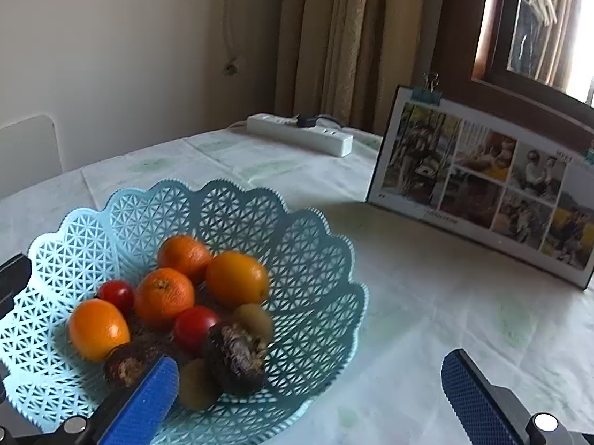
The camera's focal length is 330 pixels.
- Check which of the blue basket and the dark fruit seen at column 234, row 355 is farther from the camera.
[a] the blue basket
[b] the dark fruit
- a
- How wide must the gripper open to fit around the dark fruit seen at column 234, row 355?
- 3cm.
